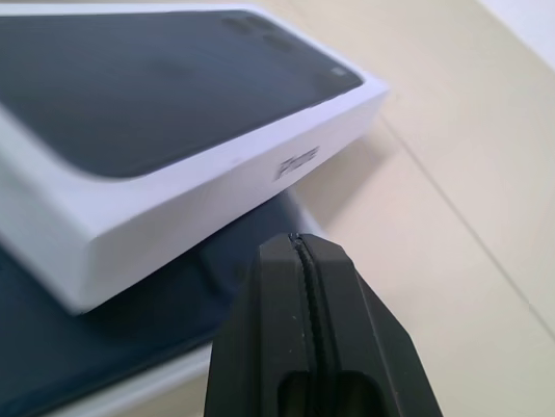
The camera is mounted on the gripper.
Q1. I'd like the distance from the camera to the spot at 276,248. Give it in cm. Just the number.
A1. 8.5

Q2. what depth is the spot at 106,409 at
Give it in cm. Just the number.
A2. 9.1

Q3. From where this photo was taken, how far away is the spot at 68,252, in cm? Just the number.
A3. 8.1

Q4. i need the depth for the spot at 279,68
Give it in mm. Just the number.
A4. 166

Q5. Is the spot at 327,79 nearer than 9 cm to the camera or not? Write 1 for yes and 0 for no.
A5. 0

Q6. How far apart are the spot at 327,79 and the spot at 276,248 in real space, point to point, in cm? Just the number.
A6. 11.7

